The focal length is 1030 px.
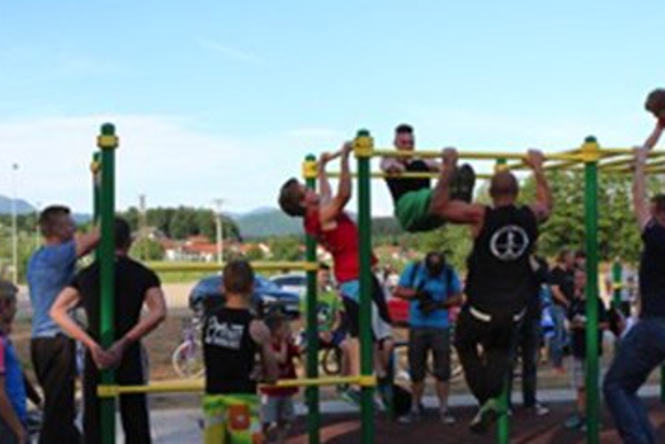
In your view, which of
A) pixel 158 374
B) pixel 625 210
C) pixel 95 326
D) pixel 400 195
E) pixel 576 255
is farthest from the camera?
pixel 625 210

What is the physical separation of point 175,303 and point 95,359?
33.2 m

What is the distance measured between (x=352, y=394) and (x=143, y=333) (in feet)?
17.1

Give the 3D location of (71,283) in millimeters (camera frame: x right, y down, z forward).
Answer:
(-1469, 349, 5925)

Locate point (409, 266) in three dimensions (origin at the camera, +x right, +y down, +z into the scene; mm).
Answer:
(728, 421, 9731)

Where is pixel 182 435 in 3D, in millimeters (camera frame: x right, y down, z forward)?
(-1292, 1848, 8936)

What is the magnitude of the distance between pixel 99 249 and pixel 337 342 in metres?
7.10

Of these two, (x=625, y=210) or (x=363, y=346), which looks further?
(x=625, y=210)

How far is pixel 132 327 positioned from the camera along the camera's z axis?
234 inches

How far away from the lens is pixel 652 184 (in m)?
44.0

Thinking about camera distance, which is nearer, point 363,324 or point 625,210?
point 363,324

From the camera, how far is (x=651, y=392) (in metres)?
11.3

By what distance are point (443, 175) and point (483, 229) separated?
41 centimetres

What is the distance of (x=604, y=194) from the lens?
4155cm

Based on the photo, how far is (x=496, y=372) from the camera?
252 inches

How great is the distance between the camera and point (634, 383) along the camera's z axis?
677 centimetres

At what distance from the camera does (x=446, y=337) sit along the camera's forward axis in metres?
9.43

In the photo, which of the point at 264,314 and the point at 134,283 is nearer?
the point at 134,283

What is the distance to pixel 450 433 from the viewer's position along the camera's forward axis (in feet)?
28.8

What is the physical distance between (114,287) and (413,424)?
14.0ft

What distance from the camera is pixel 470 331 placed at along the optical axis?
6.29 meters

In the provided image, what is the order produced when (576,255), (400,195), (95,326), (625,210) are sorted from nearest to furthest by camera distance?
(95,326) < (400,195) < (576,255) < (625,210)

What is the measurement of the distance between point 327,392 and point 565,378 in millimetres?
3372
